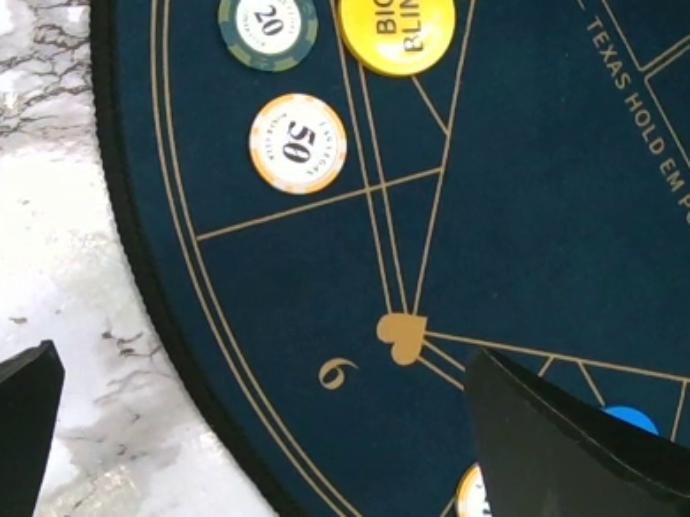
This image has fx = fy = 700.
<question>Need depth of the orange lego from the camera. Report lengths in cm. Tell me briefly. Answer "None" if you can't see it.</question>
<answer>None</answer>
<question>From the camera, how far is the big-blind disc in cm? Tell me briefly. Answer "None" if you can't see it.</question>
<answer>The scene depth at the big-blind disc is 29.1 cm.</answer>
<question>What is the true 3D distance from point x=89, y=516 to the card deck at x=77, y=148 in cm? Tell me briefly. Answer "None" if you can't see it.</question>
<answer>None</answer>
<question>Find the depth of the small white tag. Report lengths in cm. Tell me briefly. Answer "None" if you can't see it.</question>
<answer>None</answer>
